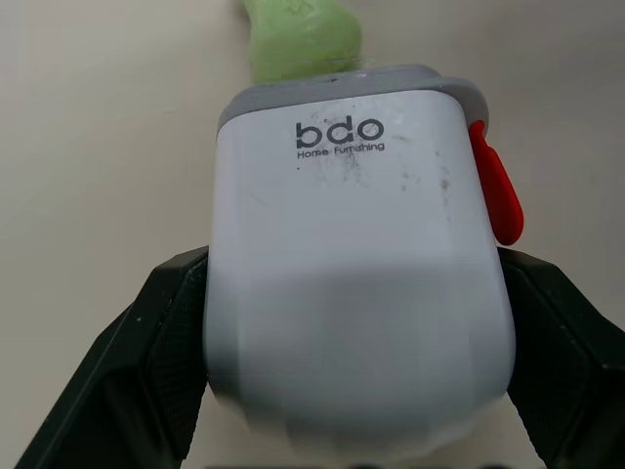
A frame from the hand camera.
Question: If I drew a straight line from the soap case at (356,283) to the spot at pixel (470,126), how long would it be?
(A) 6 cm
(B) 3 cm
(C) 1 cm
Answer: A

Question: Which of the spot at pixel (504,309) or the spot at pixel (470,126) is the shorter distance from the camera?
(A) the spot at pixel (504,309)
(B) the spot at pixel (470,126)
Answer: A

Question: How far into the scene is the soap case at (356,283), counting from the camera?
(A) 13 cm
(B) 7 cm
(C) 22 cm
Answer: B

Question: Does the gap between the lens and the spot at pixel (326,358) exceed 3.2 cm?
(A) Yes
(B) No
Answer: A

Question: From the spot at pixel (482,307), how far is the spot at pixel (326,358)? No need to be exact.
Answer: 3 cm.

